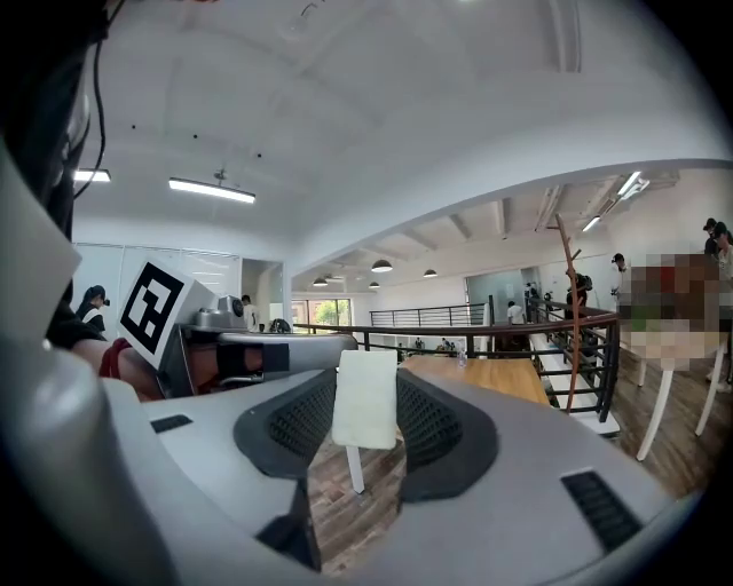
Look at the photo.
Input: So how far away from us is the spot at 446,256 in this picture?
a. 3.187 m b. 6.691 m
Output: b
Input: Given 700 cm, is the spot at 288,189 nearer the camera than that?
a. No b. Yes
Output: b
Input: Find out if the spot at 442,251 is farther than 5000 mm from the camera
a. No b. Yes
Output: b
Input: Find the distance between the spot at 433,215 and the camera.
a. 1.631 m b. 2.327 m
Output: a
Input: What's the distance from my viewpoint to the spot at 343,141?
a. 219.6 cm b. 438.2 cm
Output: a
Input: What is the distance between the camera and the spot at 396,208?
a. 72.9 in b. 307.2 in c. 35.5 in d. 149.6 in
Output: a
